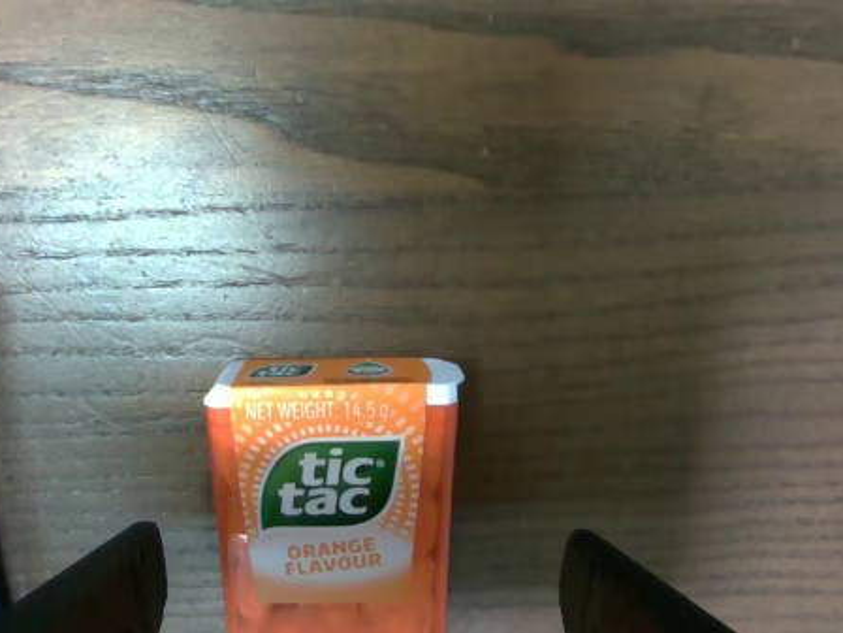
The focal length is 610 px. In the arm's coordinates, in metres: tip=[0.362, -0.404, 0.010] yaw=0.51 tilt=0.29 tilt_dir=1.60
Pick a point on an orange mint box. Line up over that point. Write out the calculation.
Orange mint box: at (332, 430)
Going straight down, the gripper lands at: (351, 566)
Error right in the picture ≈ -0.003 m
Error up in the picture ≈ 0.023 m
Picture right, in the arm's axes = (cos(yaw), sin(yaw)) = (cos(0.51), sin(0.51)) = (0.873, 0.488)
Picture up, in the arm's axes = (-sin(yaw), cos(yaw)) = (-0.488, 0.873)
Move = error right · picture right + error up · picture up = -0.003 · (0.873, 0.488) + 0.023 · (-0.488, 0.873) = (-0.014, 0.019) m
New position = tip + move = (0.362, -0.404) + (-0.014, 0.019) = (0.348, -0.385) m
Length of the move = √((-0.014)² + 0.019²) = 0.024 m
Already lined up (within 0.02 m)? 0.024 ≥ 0.02, so no
